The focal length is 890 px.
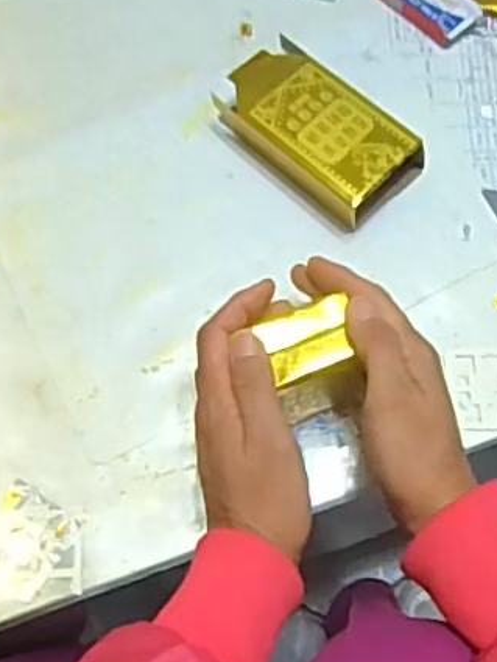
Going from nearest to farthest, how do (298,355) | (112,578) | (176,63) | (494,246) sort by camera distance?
1. (298,355)
2. (112,578)
3. (494,246)
4. (176,63)

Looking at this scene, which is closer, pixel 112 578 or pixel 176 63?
pixel 112 578

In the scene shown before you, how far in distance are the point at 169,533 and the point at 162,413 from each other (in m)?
0.07

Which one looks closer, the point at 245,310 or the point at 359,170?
the point at 245,310

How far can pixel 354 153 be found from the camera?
534mm

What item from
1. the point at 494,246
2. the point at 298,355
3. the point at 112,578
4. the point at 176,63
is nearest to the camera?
the point at 298,355

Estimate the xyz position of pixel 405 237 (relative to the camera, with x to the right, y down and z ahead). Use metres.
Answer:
(0.099, -0.059, 0.553)

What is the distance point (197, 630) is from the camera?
1.287 ft

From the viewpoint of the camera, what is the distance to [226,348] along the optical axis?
442mm

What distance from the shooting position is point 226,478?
419mm

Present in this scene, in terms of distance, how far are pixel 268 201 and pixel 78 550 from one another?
240 mm

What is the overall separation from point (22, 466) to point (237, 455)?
0.526 ft

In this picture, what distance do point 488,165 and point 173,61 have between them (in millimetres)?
223

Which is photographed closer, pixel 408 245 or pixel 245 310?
pixel 245 310

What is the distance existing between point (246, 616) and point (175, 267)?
0.23 meters

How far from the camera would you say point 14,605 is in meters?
0.49

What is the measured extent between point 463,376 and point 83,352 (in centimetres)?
22.6

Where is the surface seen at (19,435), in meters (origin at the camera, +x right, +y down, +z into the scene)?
(-0.131, 0.060, 0.525)

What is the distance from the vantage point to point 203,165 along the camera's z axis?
0.58 m

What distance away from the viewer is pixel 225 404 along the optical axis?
16.90 inches

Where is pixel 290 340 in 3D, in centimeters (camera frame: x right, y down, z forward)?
(2.1, 0.5, 44.9)

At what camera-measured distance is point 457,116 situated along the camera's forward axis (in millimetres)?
585

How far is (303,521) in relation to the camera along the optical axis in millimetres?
418
